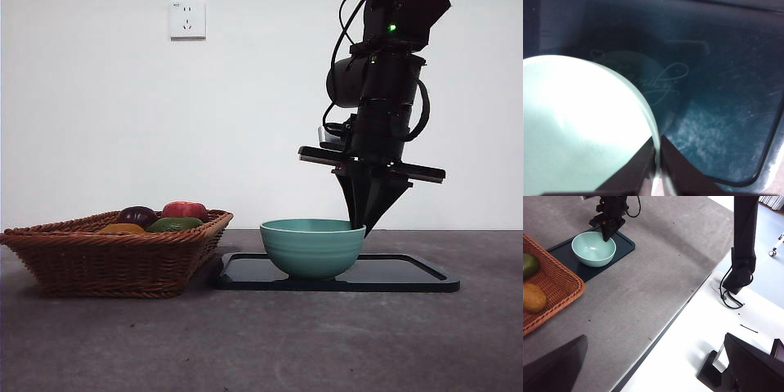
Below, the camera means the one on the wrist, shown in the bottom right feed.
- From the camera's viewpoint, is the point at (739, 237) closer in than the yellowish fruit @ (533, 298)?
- nope
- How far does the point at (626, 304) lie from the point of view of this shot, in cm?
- about 51.2 centimeters
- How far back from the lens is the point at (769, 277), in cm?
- about 186.4 centimeters
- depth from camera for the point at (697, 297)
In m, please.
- about 0.579 meters
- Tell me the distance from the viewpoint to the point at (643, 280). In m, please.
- about 0.575 meters
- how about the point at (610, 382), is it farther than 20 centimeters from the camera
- yep
